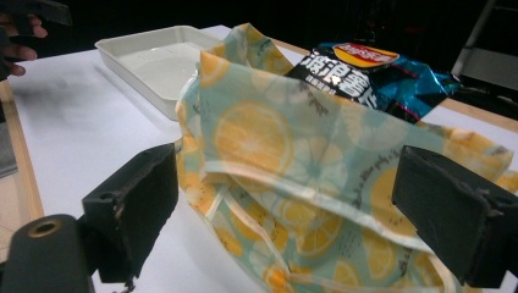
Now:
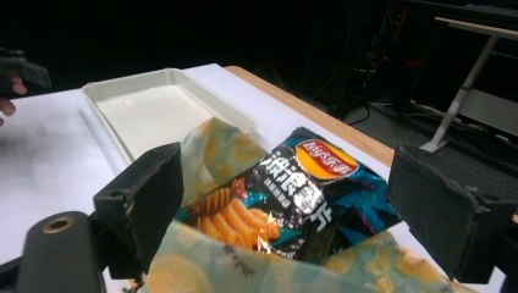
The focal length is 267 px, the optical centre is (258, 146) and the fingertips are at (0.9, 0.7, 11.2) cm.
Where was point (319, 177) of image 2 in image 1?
[362, 66]
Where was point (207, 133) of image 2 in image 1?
[245, 38]
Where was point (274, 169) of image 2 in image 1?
[314, 66]
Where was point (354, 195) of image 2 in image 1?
[395, 85]
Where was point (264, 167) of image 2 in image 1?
[304, 67]
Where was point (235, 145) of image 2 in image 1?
[267, 61]
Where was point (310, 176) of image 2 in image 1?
[353, 66]
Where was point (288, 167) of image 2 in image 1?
[329, 62]
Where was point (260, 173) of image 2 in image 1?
[301, 73]
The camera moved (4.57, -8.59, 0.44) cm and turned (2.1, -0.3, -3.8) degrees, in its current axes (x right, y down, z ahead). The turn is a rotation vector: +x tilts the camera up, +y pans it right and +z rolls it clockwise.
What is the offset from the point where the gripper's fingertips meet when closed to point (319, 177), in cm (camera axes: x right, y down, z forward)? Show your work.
In image 1: (362, 66)
Lens distortion: small
With the camera's turn undone = (362, 66) rotated by (-2.1, 0.3, 3.8) degrees = (367, 83)
Shift in y = 83 - 177 = -94 px
Pixels from centre = 83 - 146 = -63 px
Depth = (focal length * move down - pixels from centre * move ahead) / shift = (267 * (-8.59) - (-63) * 0.44) / (-94) = (-2293.53 - (-27.72)) / (-94) = -2265.81 / (-94) = 24.1 cm
Right of the camera = (x - centre x) * depth / focal length = (319 - 258) * 24.1 / 267 = 5.5 cm
Down from the camera = (y - centre y) * depth / focal length = (177 - 146) * 24.1 / 267 = 2.8 cm
From the fingertips = (right, down, depth) - fingertips = (5.5, 2.8, 24.1) - (0.9, 0.7, 11.2) = (4.6, 2.1, 12.9) cm
Would the fingertips close on that exact spot? no
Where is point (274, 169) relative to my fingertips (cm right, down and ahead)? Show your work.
In image 1: (314, 66)
Lens distortion: small
With the camera's turn undone = (314, 66) rotated by (-2.1, 0.3, 3.8) degrees = (320, 80)
Shift in y = 80 - 169 = -89 px
Pixels from centre = 80 - 146 = -66 px
Depth = (focal length * move down - pixels from centre * move ahead) / shift = (267 * (-8.59) - (-66) * 0.44) / (-89) = (-2293.53 - (-29.04)) / (-89) = -2264.49 / (-89) = 25.4 cm
Right of the camera = (x - centre x) * depth / focal length = (274 - 258) * 25.4 / 267 = 1.5 cm
Down from the camera = (y - centre y) * depth / focal length = (169 - 146) * 25.4 / 267 = 2.2 cm
From the fingertips = (right, down, depth) - fingertips = (1.5, 2.2, 25.4) - (0.9, 0.7, 11.2) = (0.6, 1.5, 14.2) cm
Would the fingertips close on that exact spot? no
